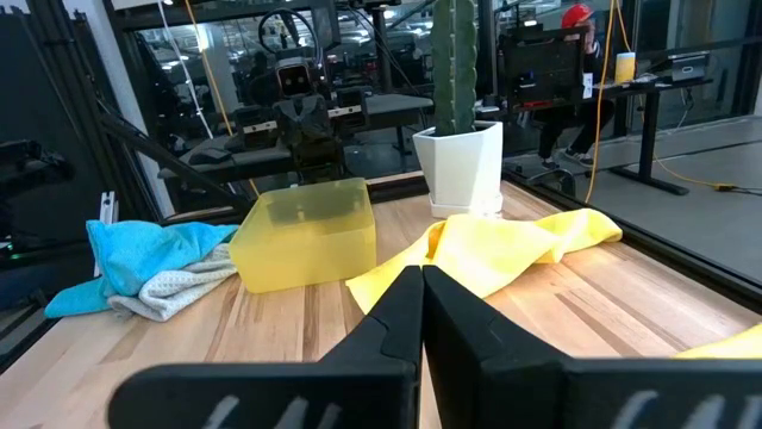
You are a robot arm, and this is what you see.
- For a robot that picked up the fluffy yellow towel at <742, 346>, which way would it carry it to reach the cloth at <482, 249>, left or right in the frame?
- left
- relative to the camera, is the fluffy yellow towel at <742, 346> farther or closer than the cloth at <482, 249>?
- closer
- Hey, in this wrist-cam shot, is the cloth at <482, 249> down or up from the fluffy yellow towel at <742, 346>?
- up
